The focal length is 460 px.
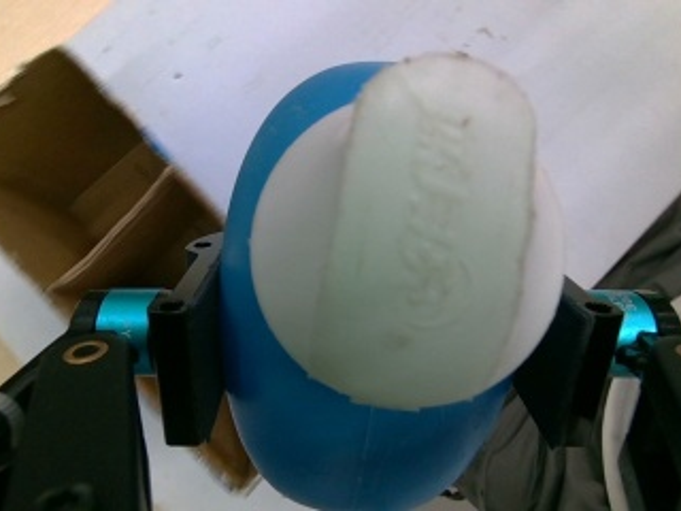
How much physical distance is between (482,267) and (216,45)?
0.429m

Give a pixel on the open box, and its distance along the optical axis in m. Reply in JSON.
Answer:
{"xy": [71, 203], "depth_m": 0.394}

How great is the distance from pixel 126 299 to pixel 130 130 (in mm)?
344

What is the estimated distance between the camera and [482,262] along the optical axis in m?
0.064

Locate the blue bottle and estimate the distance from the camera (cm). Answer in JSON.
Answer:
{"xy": [339, 448], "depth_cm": 8.4}

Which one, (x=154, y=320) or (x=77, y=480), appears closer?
(x=77, y=480)

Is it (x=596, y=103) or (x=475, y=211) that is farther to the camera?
(x=596, y=103)

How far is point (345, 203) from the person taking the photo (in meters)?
0.061

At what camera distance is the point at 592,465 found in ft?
1.400

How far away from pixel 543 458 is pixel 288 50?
453 mm

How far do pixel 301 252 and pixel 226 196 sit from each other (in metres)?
0.365

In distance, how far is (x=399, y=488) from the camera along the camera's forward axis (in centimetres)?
9.0

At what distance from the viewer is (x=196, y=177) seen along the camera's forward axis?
1.354 ft

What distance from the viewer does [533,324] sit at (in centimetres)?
7.0

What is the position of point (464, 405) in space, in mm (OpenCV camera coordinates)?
(23, 28, 86)

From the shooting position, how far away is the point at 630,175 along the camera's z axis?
1.489ft

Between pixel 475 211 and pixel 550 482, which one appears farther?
pixel 550 482

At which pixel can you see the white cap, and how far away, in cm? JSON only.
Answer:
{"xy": [424, 226], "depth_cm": 6.2}

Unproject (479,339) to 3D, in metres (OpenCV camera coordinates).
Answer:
(0.020, 0.012, 0.066)

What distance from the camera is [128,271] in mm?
336
